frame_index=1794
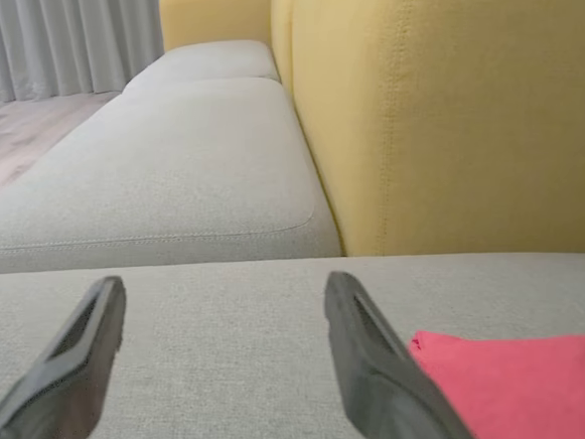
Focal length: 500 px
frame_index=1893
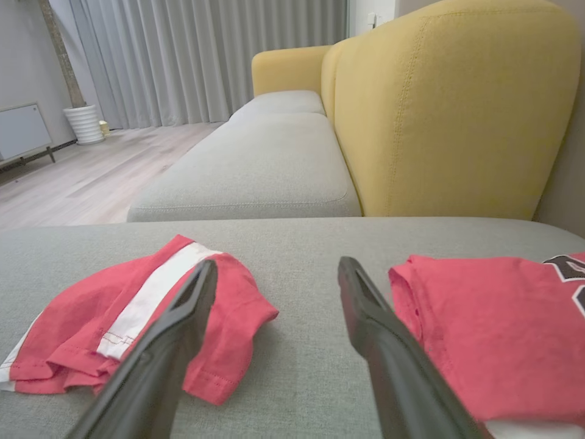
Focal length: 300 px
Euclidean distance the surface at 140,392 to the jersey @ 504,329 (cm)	25.8
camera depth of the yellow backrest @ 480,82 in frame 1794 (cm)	53.6
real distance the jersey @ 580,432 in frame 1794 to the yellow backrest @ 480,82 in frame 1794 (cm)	38.0
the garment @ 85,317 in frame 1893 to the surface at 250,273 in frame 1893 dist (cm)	17.1
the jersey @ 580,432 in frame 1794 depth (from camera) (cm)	24.2
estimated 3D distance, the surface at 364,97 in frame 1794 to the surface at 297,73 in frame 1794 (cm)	78.9
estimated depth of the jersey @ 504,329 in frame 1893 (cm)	22.5
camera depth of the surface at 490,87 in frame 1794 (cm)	53.8
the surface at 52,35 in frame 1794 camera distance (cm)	353.3
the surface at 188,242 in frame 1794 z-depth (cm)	64.0
